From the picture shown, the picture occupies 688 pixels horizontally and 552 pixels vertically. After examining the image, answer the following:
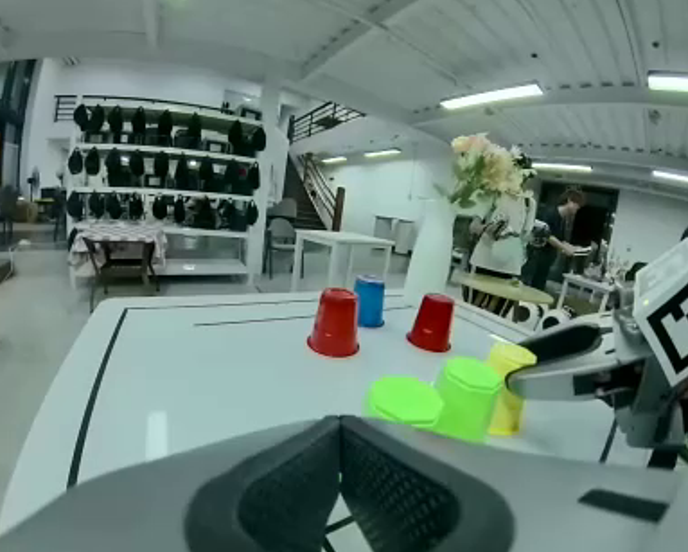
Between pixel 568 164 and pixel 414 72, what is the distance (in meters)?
3.172

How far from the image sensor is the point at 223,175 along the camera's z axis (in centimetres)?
269.4

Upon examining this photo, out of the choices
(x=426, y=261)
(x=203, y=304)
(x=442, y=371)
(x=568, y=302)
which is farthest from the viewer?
(x=568, y=302)

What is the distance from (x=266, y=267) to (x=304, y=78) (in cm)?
264.2

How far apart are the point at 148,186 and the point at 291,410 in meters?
3.044

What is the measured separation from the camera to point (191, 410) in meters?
0.204

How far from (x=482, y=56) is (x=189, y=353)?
350.1 cm

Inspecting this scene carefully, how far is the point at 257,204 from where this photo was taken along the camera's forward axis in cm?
313.2

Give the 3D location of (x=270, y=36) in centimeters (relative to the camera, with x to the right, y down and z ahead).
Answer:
(-80.9, -273.9, 244.6)

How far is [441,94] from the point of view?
3332mm

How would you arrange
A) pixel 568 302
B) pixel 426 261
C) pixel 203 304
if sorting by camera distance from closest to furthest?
pixel 203 304, pixel 426 261, pixel 568 302

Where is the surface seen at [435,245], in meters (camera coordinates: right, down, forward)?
(0.198, -0.066, 0.569)

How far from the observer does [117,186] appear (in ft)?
7.007

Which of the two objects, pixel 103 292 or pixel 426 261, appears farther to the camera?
pixel 103 292

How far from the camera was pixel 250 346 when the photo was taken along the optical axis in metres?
0.331

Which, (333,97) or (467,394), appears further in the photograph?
(333,97)

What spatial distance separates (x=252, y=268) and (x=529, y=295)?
300.4 cm

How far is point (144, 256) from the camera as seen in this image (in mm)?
1831

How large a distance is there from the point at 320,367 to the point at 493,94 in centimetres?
320.4

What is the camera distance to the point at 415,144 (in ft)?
15.927

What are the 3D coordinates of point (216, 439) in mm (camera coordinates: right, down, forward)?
(-100, 130, 182)

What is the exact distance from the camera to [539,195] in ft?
16.400

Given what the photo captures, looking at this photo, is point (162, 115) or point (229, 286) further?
point (229, 286)
